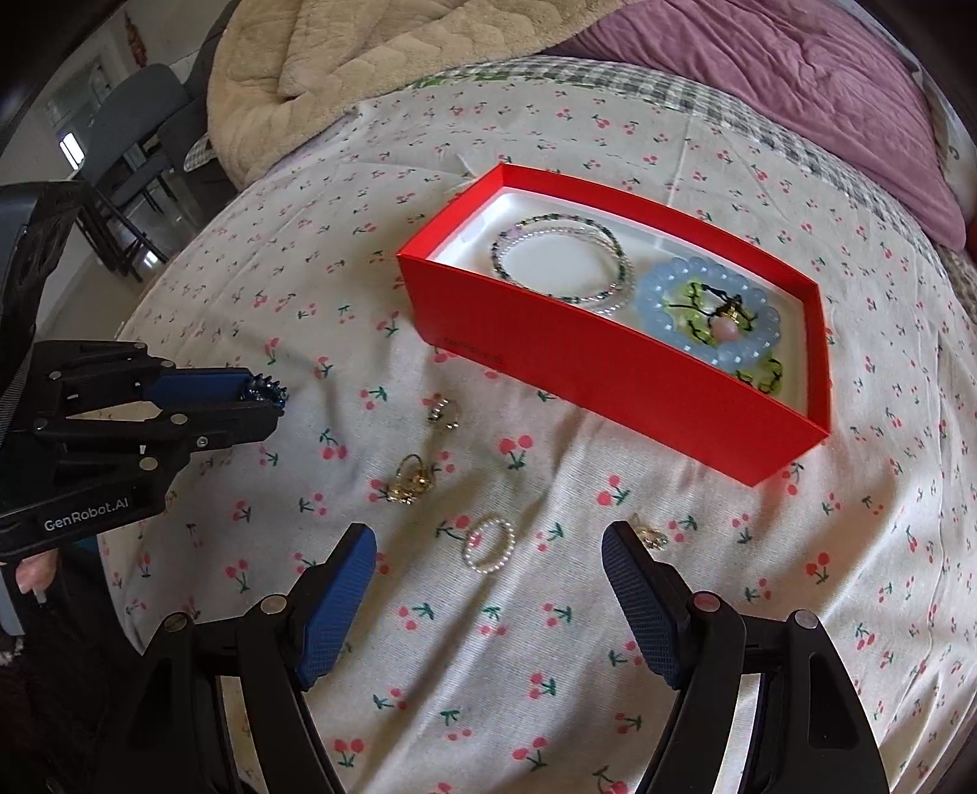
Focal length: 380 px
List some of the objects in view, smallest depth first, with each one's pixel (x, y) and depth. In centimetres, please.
1. red box: [617, 372]; 13.1 cm
2. pearl bracelet: [618, 293]; 14.5 cm
3. gold ring: [405, 489]; 15.7 cm

